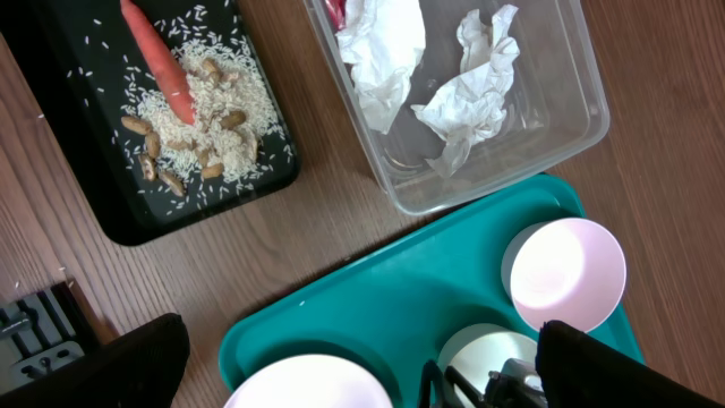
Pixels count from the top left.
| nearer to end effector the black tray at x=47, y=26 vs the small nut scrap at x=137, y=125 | small nut scrap |
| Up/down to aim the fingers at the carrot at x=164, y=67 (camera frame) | up |
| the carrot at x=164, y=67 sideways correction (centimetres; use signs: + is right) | -18 |
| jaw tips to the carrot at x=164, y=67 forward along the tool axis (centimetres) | 27 |
